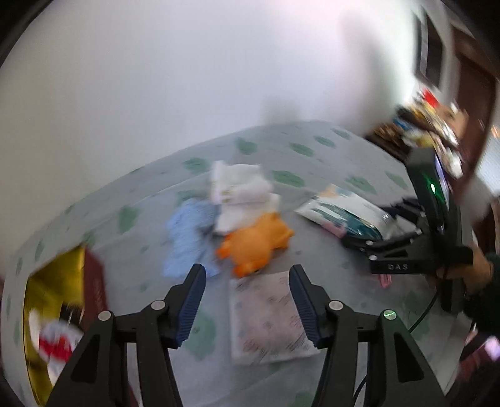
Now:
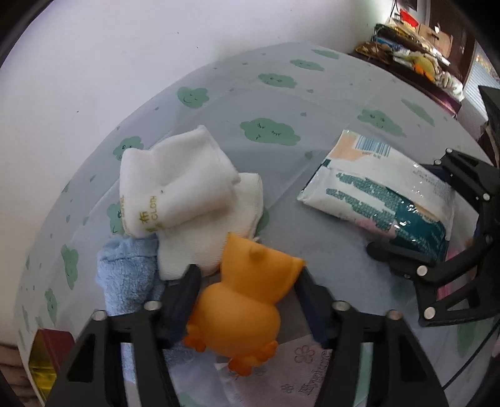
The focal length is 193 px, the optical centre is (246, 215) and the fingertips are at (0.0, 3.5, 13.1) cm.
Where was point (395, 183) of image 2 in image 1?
[350, 209]
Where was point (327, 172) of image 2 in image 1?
[313, 201]
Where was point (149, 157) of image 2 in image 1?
[229, 169]
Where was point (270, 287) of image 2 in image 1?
[273, 234]
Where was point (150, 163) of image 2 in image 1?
[230, 172]
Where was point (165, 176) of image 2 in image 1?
[236, 180]
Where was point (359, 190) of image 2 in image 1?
[329, 209]
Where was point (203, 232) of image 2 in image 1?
[247, 212]
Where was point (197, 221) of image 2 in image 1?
[246, 206]
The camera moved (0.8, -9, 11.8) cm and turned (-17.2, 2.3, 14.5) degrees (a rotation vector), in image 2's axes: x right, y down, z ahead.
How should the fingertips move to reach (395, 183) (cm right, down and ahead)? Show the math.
In image 1: (350, 209)
Lens distortion: too large to triangulate
Estimated depth ≈ 11.1 cm
Right of the camera ≈ 11.1 cm
Down from the camera ≈ -2.4 cm
From the fingertips = (right, down, depth) - fingertips = (11.1, -2.4, 11.1) - (0.0, 3.5, 13.1) = (11.1, -5.9, -2.0) cm
Is that point where the fingertips would close? no
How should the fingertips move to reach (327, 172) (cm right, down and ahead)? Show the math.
In image 1: (313, 201)
Lens distortion: small
Corrected for the turn = (313, 201) rotated by (17.2, -2.3, -14.5) degrees = (296, 124)
Disparity in y = 124 - 172 = -48 px
Pixels from centre = 124 - 215 = -91 px
Depth = (focal length * move down - pixels from centre * move ahead) / disparity = (193 * (-9) - (-91) * 11.8) / (-48) = (-1737 - (-1073.8)) / (-48) = -663.2 / (-48) = 13.8 cm
Right of the camera ≈ 6.3 cm
Down from the camera ≈ -3.4 cm
From the fingertips = (right, down, depth) - fingertips = (6.3, -3.4, 13.8) - (0.0, 3.5, 13.1) = (6.3, -6.9, 0.7) cm
Is that point where the fingertips would close? no
